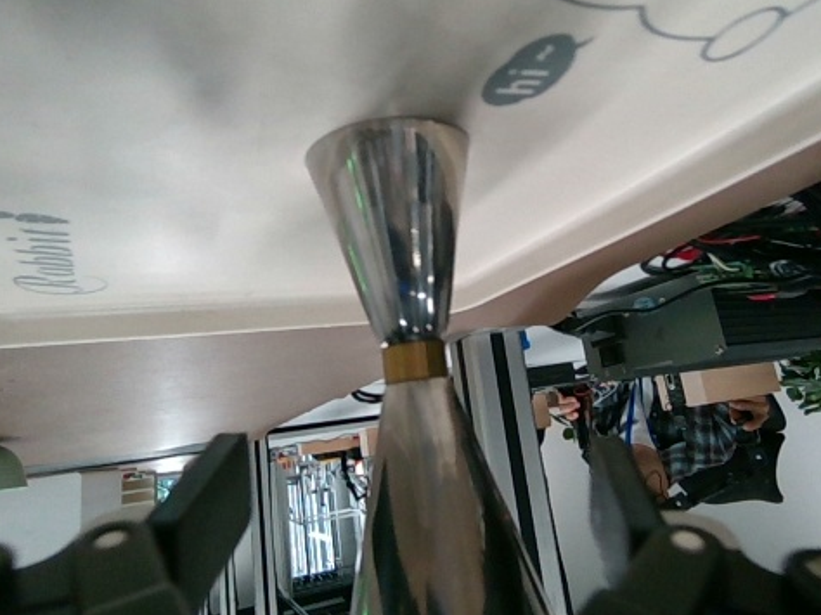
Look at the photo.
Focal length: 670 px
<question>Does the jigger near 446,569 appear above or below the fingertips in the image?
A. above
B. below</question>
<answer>B.</answer>
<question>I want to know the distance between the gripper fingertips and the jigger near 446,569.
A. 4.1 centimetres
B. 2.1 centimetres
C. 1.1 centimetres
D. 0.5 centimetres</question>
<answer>A.</answer>
